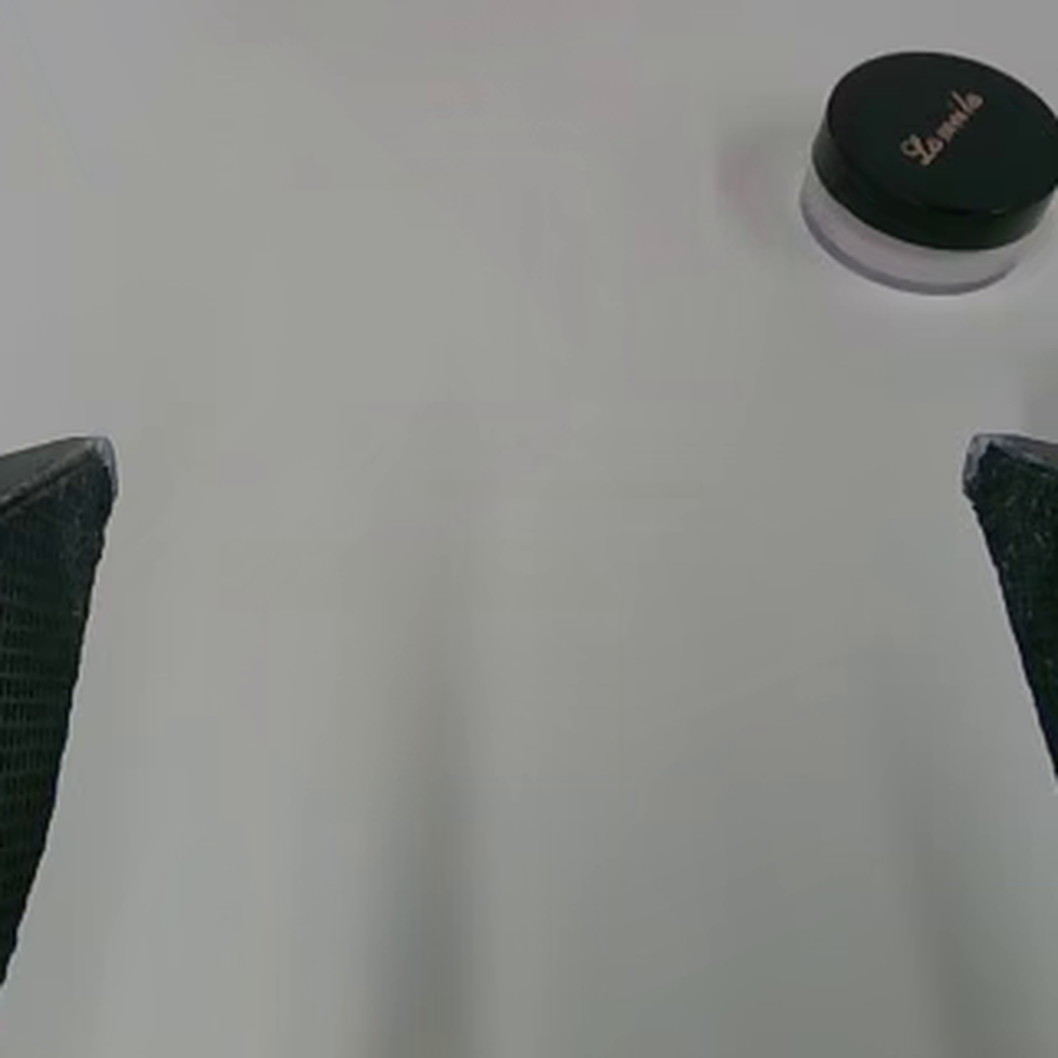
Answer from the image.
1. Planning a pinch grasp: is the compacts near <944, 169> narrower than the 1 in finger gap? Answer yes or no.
No.
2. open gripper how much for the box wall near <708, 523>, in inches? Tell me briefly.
I don't see any box wall in this image.
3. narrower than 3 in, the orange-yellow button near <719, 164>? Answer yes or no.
This photo doesn't show any orange-yellow button.
